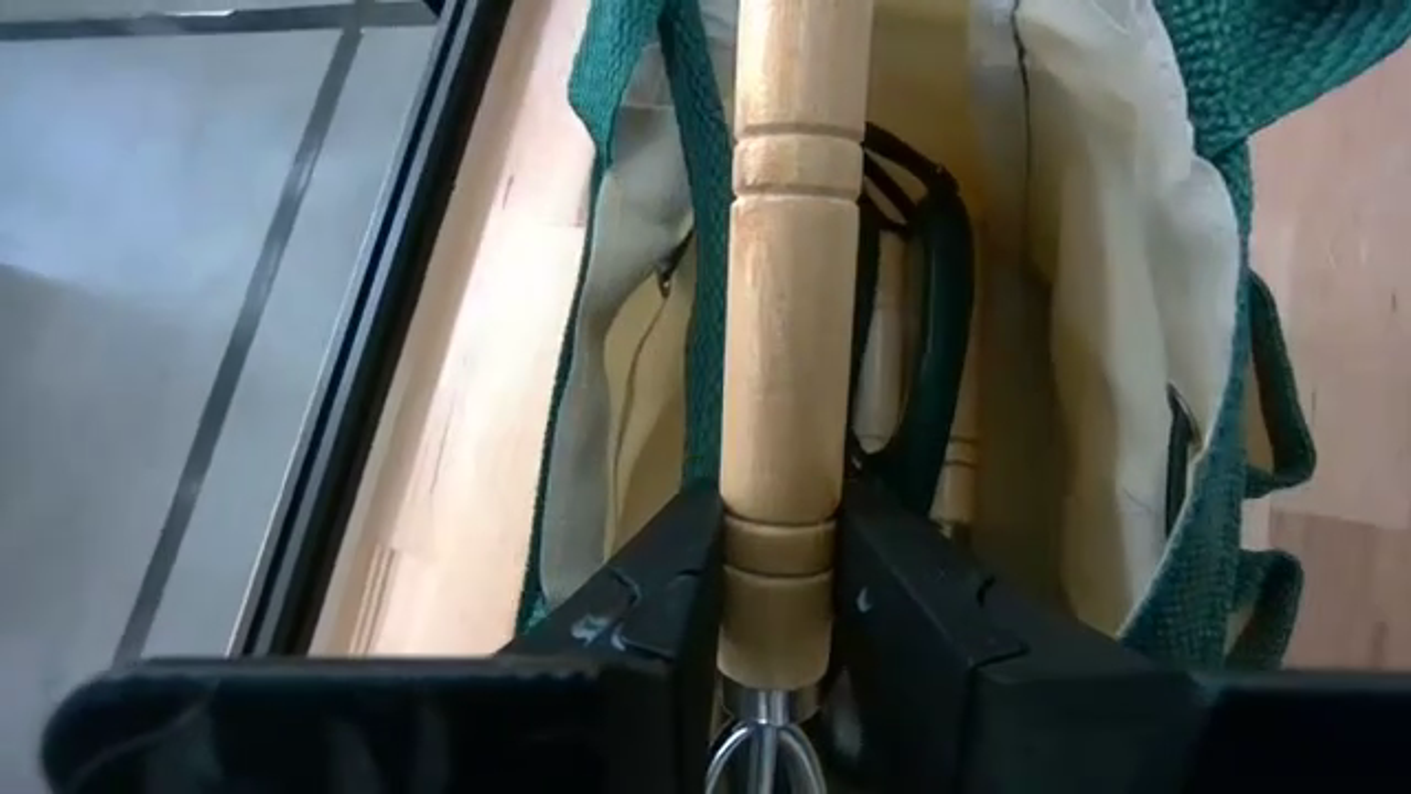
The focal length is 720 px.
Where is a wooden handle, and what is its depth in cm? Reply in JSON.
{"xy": [805, 36], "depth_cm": 9.0}
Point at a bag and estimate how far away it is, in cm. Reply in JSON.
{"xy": [1085, 420], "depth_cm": 11.2}
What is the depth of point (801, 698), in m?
0.100
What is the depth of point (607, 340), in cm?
11.7
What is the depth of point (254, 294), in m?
1.650
